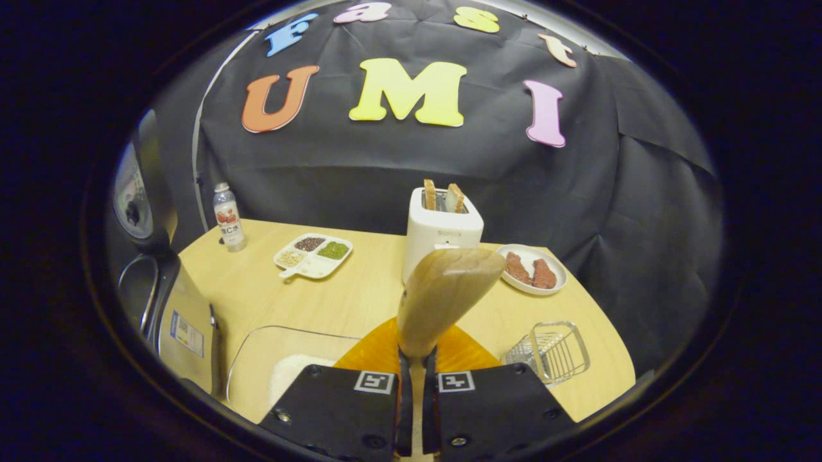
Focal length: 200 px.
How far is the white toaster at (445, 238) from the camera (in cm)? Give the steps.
True span ≈ 11.4 cm
Edges: (406, 234), (479, 242)
Span in the image = sqrt((479 - 406)^2 + (242 - 234)^2) = 73 px
Depth = focal length * true span / span in the image = 200 * 11.4 / 73 = 31.2 cm
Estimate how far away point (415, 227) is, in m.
0.30
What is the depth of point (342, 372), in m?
0.06
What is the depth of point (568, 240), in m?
0.67
